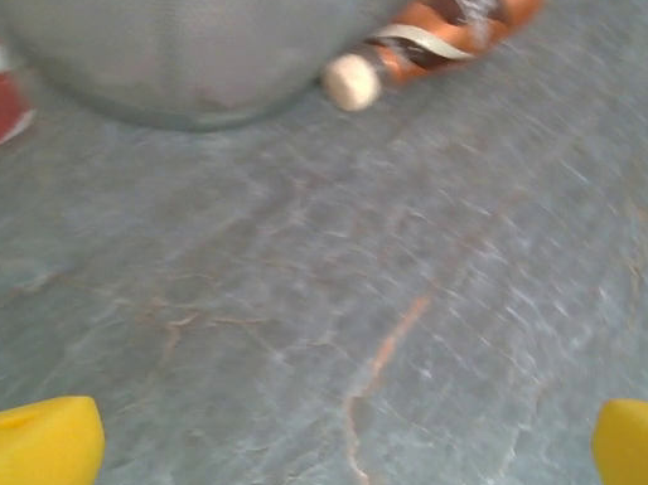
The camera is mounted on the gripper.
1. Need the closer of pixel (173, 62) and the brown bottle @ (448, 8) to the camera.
Pixel (173, 62).
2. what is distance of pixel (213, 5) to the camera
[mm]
202 mm.
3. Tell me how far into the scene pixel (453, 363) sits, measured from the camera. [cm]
26.7 cm.
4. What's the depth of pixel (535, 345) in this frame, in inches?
11.1 in.
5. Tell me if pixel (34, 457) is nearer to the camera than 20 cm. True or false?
True.
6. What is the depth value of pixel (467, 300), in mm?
284 mm.
